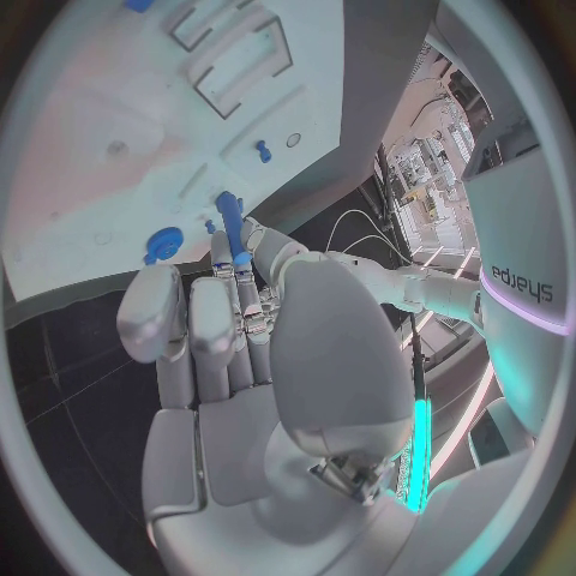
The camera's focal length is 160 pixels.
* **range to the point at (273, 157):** 20.2 cm
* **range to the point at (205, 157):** 14.3 cm
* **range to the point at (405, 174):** 226.1 cm
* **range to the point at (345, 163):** 34.5 cm
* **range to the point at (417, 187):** 214.6 cm
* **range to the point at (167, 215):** 18.0 cm
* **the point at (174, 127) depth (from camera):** 9.3 cm
